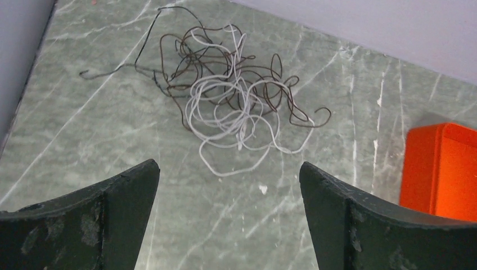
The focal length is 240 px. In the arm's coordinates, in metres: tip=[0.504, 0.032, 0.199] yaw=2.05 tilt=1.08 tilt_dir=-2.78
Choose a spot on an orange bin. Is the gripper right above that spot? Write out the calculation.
Orange bin: at (437, 170)
Spot straight below the gripper: (203, 173)
Error right in the picture ≈ 0.333 m
Error up in the picture ≈ 0.007 m
Picture right, in the arm's axes = (cos(yaw), sin(yaw)) = (cos(2.05), sin(2.05)) = (-0.461, 0.887)
Picture up, in the arm's axes = (-sin(yaw), cos(yaw)) = (-0.887, -0.461)
Move = error right × picture right + error up × picture up = 0.333 × (-0.461, 0.887) + 0.007 × (-0.887, -0.461) = (-0.160, 0.292) m
Goal = tip + move = (0.504, 0.032) + (-0.160, 0.292) = (0.344, 0.324) m
Length of the move = √((-0.160)² + 0.292²) = 0.333 m
Lined up (within 0.02 m)? 0.333 ≥ 0.02, so no
